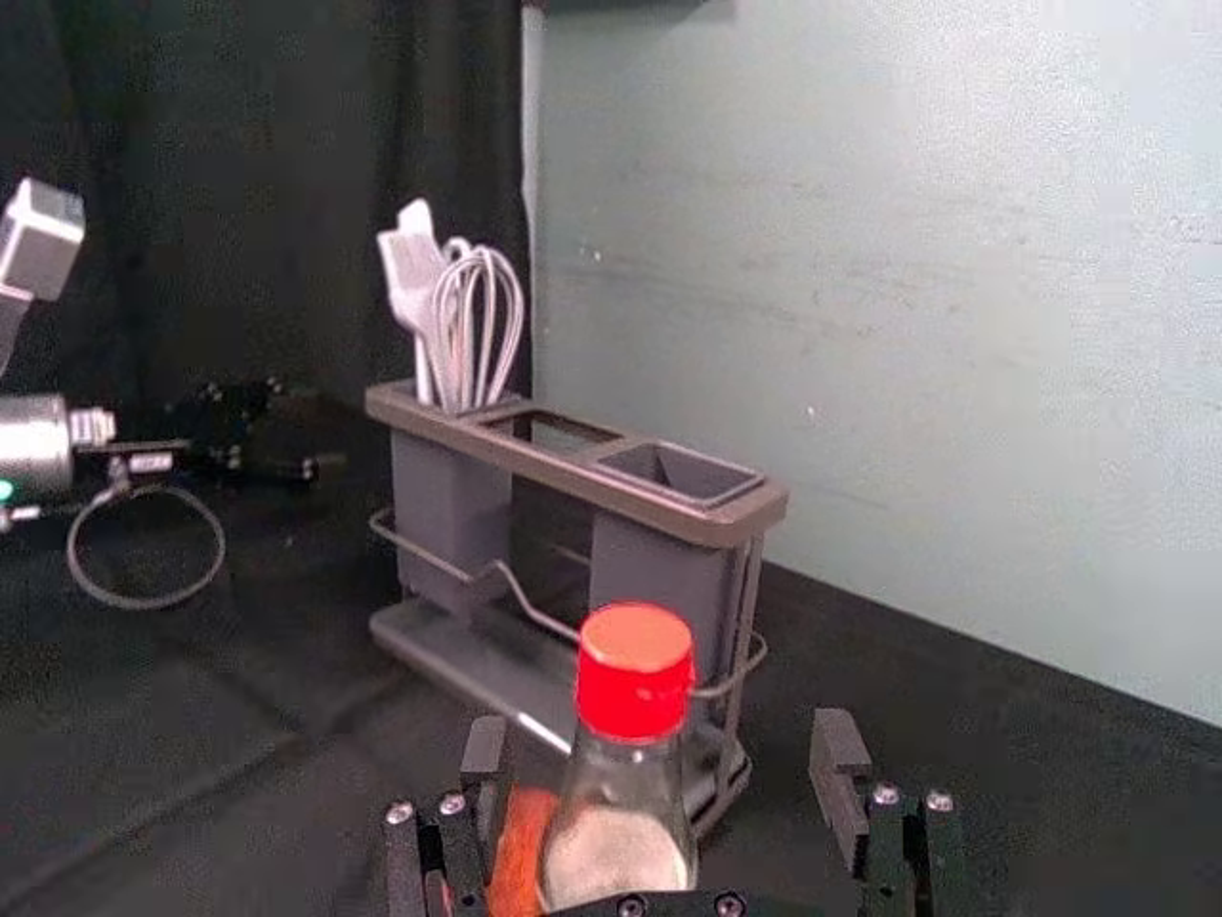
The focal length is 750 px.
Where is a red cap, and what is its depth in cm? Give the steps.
Position in the image: (634, 658)
Edges: (635, 602), (635, 740)
Size in the image = 740 − 602 = 138 px
Physical size ≈ 3.5 cm
Distance = focal length × physical size ÷ size in the image = 750 × 3.5 ÷ 138 = 19.0 cm
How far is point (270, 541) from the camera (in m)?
0.58
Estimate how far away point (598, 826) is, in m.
0.19
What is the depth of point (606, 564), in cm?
33.8
